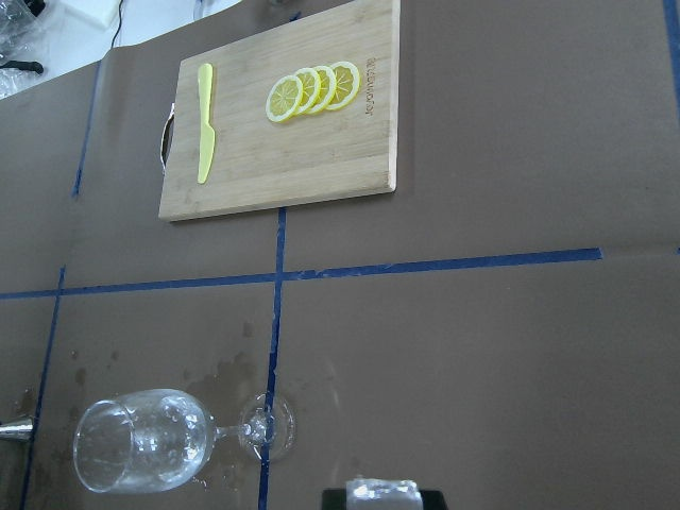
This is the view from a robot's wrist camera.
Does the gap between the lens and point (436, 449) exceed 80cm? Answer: nope
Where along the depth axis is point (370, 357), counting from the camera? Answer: Depth: 48.1cm.
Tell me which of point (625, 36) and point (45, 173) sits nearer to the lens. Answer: It's point (625, 36).
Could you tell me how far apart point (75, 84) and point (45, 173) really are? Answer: ~16.6cm
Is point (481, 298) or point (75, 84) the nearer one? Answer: Should be point (481, 298).
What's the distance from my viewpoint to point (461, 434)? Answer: 42.6cm, roughly.
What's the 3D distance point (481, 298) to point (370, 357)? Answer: Roughly 12.2cm in a straight line.
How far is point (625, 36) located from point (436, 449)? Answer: Approximately 40.7cm.
